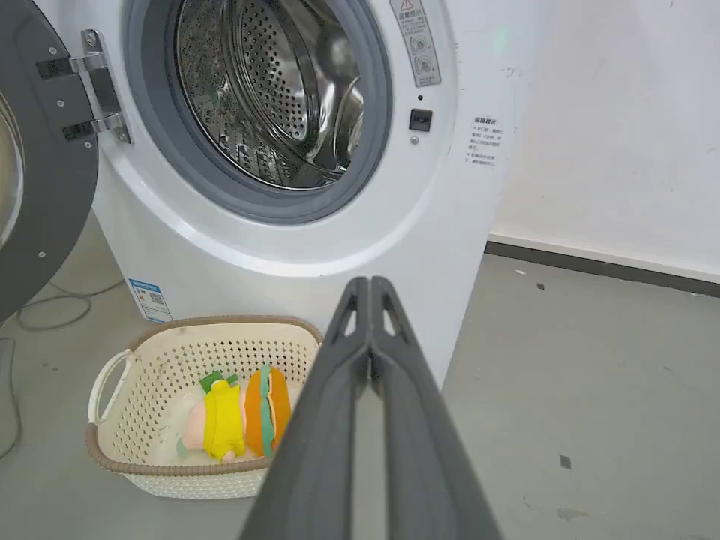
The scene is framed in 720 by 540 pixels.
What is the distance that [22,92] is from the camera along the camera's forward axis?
0.390 metres

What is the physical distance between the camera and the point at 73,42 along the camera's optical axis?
44.0cm

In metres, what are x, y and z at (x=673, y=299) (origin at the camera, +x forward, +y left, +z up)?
(0.908, -0.798, -0.076)

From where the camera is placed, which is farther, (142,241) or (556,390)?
(556,390)

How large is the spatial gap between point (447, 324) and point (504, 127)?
0.279 m

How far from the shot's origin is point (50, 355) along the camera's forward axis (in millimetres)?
727

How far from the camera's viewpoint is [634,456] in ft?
1.951

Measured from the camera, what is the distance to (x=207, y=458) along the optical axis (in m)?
0.543

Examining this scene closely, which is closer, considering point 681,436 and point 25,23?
point 25,23

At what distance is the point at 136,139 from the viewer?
20.22 inches

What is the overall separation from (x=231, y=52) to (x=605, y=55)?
73.2cm

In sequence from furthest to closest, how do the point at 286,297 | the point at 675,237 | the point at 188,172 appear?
the point at 675,237 > the point at 286,297 > the point at 188,172

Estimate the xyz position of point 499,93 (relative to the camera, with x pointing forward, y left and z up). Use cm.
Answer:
(33.7, -13.0, 16.4)

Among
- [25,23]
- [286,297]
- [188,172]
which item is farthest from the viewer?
[286,297]

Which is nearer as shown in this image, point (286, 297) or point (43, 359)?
point (286, 297)

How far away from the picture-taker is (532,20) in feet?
0.979

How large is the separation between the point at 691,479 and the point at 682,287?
552 mm

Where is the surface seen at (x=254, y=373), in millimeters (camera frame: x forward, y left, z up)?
(606, 173, -169)

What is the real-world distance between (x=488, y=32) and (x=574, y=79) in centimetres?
55.7

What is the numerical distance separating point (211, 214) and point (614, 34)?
0.799 meters

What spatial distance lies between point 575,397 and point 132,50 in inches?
34.71

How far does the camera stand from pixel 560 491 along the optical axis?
0.552 m

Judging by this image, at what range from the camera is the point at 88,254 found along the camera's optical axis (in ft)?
3.268
